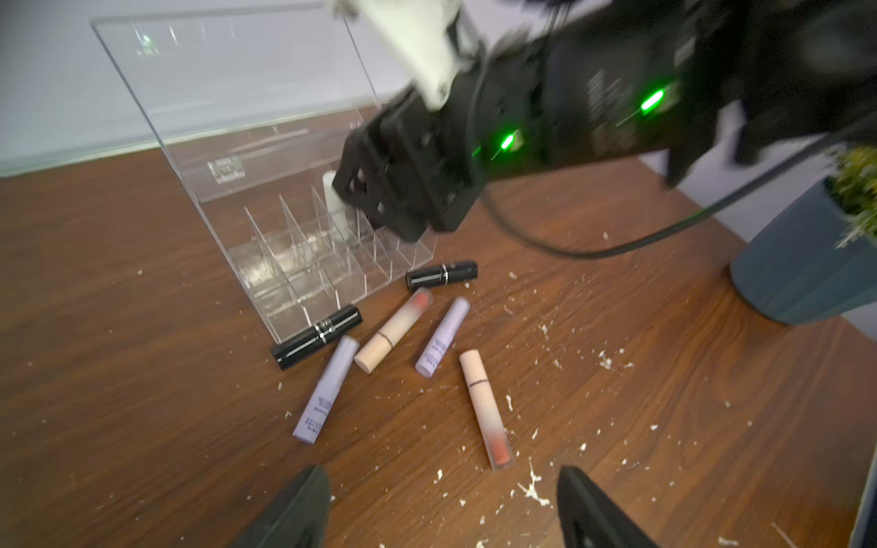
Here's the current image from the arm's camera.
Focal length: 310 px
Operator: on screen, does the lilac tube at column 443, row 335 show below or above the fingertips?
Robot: above
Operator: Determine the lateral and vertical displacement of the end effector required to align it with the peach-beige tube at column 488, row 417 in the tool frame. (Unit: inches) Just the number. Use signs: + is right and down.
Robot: (1.6, 4.3)
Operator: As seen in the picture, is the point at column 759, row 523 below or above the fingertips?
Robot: below
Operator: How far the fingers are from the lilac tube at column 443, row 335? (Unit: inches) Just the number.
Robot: 7.4
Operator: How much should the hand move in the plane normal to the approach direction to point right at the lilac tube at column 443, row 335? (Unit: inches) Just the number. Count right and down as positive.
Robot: (0.2, 2.7)
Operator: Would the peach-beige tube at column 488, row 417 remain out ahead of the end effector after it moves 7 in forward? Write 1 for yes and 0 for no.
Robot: 0
